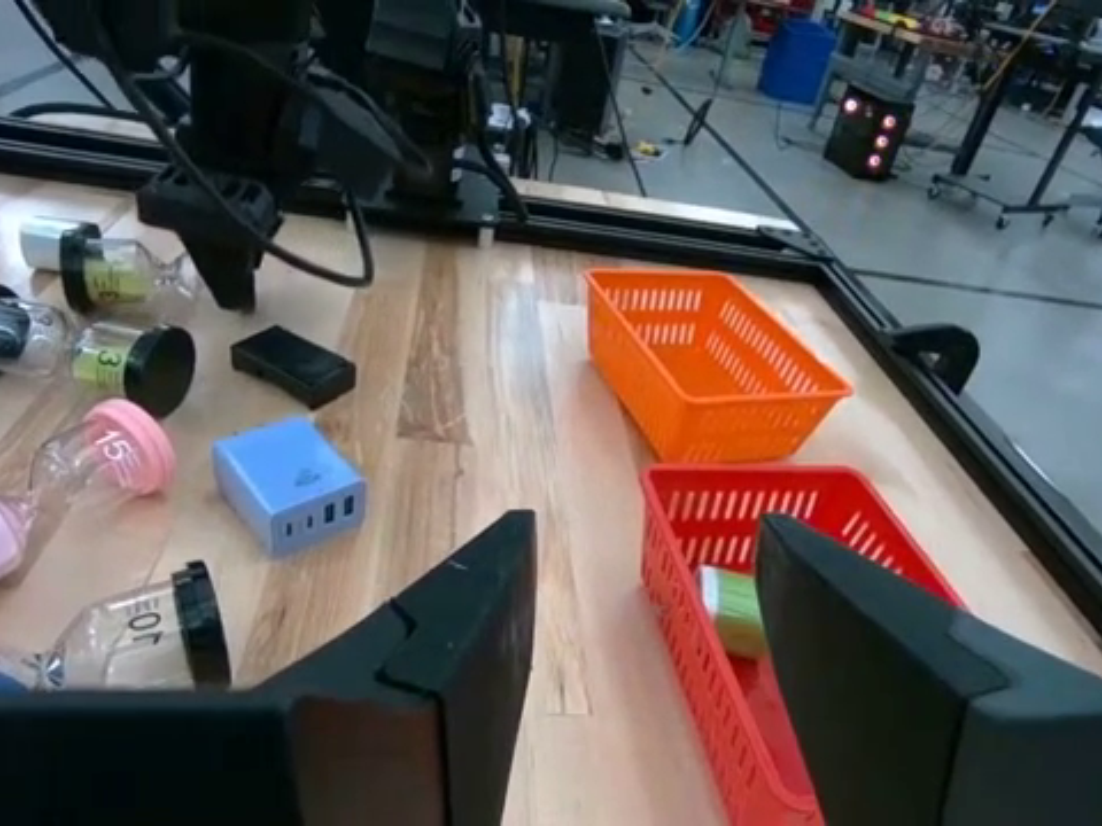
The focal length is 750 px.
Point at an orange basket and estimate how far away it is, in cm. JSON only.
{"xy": [717, 340], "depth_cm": 52.7}
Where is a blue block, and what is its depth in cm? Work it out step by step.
Location: (292, 489)
Endpoints: (233, 505), (344, 463)
Span in pixels = √((344 − 233)² + (505 − 463)²) = 119 px
Physical span ≈ 5.0 cm
Depth = focal length × physical span ÷ span in pixels = 750 × 5.0 ÷ 119 = 31.5 cm
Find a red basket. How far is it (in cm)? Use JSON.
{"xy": [710, 501], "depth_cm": 33.7}
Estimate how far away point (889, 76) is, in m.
4.802
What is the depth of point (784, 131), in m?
5.150
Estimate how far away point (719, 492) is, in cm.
33.6
